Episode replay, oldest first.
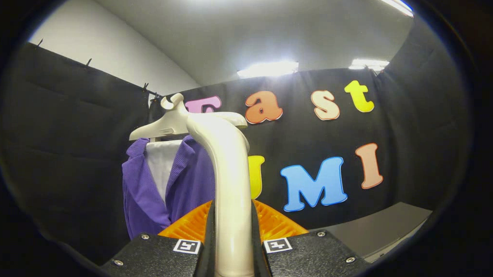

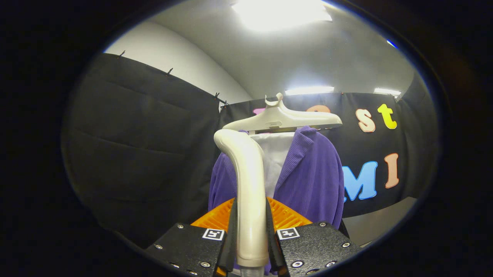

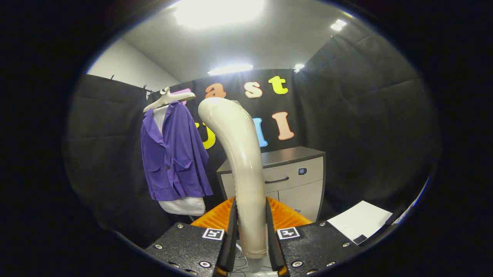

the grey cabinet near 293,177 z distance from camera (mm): 512
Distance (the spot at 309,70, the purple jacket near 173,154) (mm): 1234
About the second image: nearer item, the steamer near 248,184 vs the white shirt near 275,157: steamer
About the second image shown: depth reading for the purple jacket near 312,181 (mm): 228
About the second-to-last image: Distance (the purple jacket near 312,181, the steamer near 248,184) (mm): 177
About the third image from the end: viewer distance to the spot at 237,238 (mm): 88
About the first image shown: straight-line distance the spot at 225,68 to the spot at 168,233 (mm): 3242
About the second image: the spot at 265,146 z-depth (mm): 320
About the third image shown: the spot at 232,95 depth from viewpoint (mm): 1161
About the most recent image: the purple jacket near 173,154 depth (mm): 511
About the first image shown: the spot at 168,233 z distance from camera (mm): 73
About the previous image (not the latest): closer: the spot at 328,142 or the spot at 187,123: spot at 328,142
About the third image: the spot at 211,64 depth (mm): 2496
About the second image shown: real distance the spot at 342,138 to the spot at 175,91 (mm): 1321
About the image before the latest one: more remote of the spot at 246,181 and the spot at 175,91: spot at 175,91
